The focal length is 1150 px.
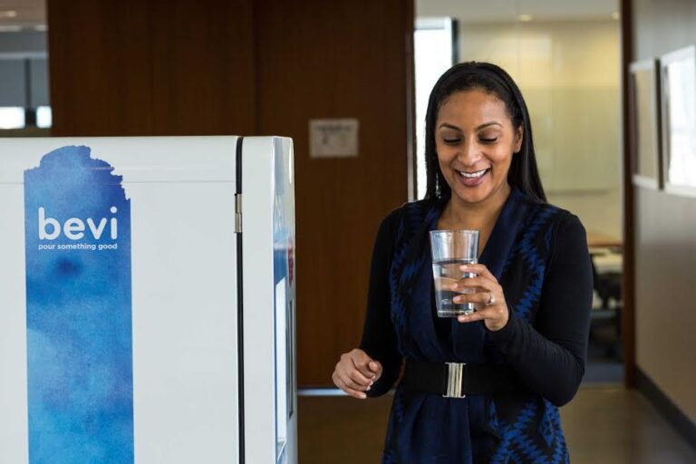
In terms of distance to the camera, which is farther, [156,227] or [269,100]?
[269,100]

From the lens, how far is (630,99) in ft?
24.3

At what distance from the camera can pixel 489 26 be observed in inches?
304

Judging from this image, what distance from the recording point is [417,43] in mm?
7395

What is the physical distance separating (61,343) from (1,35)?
20.2ft

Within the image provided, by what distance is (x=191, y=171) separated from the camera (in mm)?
1658

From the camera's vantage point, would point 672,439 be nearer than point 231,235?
No

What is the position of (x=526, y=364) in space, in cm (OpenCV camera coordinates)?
(26, 20, 170)

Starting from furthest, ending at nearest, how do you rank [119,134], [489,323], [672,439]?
[119,134], [672,439], [489,323]

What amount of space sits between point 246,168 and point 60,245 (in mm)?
294

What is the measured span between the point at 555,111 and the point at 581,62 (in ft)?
1.33

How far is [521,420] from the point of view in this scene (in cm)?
180

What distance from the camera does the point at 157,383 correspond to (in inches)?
66.0

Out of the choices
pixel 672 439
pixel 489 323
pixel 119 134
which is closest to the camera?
pixel 489 323

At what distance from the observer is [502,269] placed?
6.00 ft

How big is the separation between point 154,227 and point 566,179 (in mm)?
6998

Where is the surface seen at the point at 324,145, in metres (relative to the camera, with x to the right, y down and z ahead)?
(-0.15, -0.55, 7.32)

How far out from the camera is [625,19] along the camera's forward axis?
742 centimetres

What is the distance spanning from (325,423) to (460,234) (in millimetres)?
5105

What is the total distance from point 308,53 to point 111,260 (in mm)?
5766

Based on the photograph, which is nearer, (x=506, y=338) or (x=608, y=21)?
(x=506, y=338)

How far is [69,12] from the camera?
7.30 meters

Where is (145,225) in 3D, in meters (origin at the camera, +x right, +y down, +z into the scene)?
(-0.29, -0.01, 1.66)
